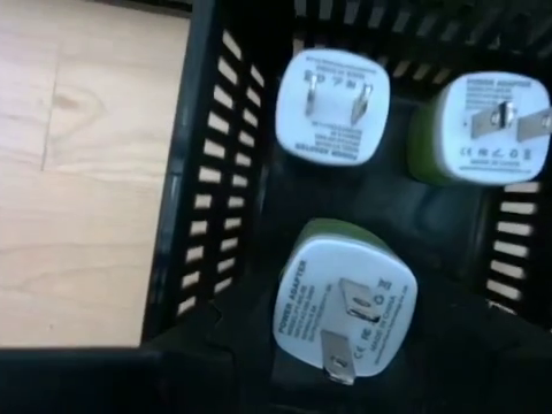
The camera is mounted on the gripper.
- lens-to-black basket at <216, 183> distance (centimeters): 10.7
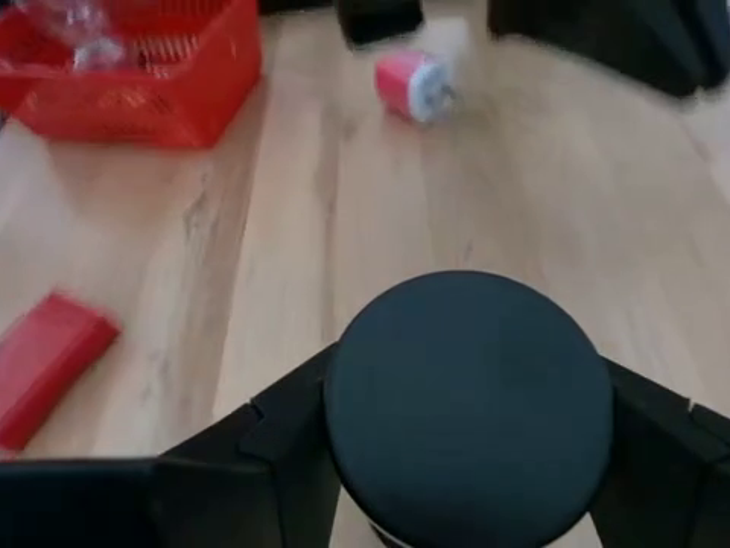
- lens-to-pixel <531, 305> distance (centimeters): 8.0
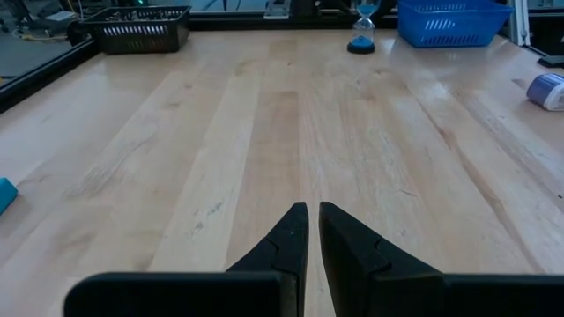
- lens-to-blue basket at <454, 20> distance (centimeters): 44.3
